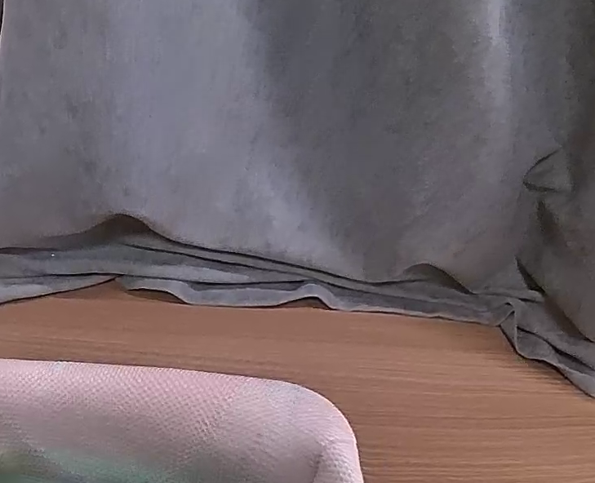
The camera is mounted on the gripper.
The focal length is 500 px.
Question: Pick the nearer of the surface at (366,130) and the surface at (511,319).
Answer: I'd say the surface at (366,130).

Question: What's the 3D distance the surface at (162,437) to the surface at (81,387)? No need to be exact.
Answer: Straight line: 4 centimeters.

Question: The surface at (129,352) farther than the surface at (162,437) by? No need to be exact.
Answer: 19 centimeters behind.

